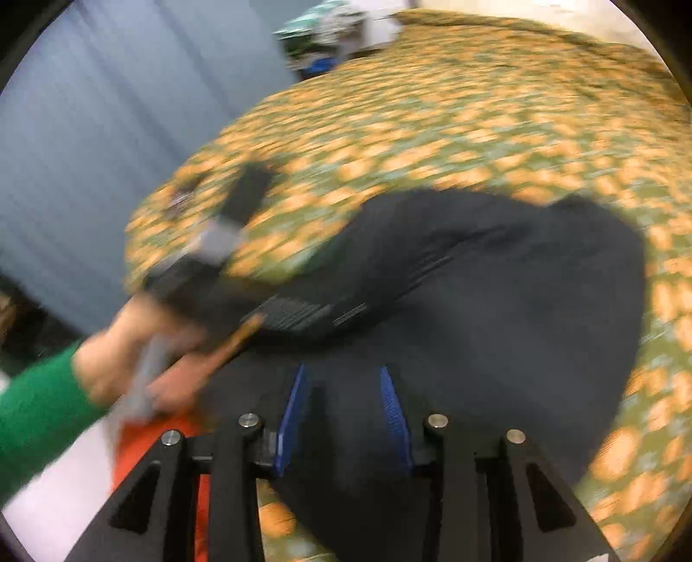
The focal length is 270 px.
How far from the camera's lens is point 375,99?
54.7cm

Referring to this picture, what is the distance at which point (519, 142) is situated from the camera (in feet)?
1.025

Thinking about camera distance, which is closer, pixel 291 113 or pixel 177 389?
pixel 177 389

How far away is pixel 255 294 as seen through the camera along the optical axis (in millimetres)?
142

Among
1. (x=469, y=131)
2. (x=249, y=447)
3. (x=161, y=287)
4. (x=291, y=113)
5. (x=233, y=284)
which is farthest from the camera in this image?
(x=291, y=113)

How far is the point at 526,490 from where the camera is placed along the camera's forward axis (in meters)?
0.043

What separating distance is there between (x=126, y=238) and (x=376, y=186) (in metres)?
1.588

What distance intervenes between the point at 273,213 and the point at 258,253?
0.080m

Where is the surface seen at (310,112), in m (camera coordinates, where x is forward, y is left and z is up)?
(0.623, 0.089, 0.537)

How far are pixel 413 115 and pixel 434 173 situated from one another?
0.234m

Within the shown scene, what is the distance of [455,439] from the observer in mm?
65

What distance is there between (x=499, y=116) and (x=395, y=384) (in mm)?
560

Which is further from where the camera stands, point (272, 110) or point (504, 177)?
point (272, 110)

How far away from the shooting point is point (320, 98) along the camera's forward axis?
0.674 m

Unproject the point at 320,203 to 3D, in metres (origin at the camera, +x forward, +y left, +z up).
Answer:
(0.378, 0.032, 0.141)

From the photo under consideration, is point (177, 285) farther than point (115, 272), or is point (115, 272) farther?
point (115, 272)

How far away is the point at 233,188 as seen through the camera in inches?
5.11

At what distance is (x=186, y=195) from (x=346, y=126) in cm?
47.7

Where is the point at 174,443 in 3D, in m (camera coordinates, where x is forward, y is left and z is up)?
(0.062, 0.052, -0.045)

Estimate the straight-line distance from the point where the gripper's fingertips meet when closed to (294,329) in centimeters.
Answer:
3.8

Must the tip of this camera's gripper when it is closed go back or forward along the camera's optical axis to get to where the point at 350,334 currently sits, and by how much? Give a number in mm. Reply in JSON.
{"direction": "forward", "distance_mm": 38}

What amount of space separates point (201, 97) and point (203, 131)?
0.725 feet

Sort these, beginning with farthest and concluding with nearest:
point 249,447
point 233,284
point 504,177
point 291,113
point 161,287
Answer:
point 291,113, point 504,177, point 233,284, point 161,287, point 249,447

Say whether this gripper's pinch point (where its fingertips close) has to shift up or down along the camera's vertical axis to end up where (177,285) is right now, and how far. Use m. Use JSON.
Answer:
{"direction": "up", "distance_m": 0.044}

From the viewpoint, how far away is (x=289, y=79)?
4.105ft

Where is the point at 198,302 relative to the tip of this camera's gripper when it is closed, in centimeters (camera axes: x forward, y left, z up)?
(0.1, 7.9, 3.4)

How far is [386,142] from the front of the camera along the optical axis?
409mm
